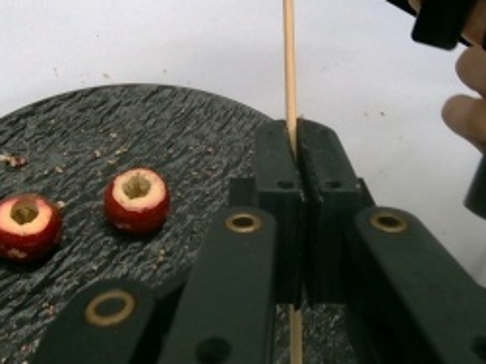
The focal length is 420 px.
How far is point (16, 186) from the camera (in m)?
0.20
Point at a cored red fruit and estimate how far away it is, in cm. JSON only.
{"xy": [24, 221], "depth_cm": 17.6}
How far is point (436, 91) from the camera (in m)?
0.37
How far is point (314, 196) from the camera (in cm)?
7.9
